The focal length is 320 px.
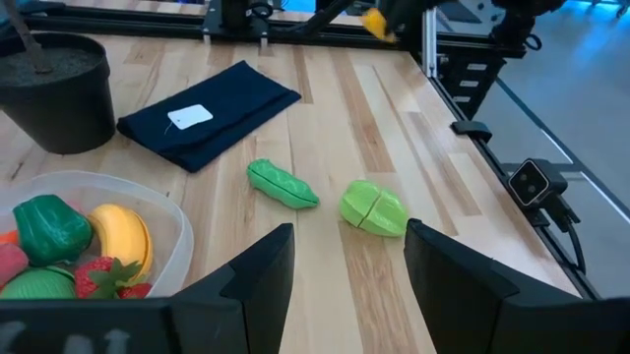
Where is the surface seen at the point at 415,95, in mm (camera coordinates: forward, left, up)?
(561, -172, 149)

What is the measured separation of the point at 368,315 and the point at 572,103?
10.129 feet

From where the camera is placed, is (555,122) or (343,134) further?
(555,122)

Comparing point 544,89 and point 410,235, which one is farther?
point 544,89

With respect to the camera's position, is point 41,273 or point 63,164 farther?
point 63,164

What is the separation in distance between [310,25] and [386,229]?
48.9cm

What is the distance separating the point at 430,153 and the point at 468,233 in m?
0.14

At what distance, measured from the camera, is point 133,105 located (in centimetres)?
44.7

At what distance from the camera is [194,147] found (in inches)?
15.36

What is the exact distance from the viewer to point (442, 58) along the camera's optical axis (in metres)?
0.71

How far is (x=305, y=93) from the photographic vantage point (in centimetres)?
52.3

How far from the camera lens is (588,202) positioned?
1.74m

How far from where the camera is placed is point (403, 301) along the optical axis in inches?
11.45

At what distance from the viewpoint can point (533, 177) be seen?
37.2cm

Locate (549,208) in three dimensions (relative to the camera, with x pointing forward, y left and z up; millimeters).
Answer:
(361, -265, -33)

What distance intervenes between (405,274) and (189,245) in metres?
0.20

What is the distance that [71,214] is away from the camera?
25.8 centimetres

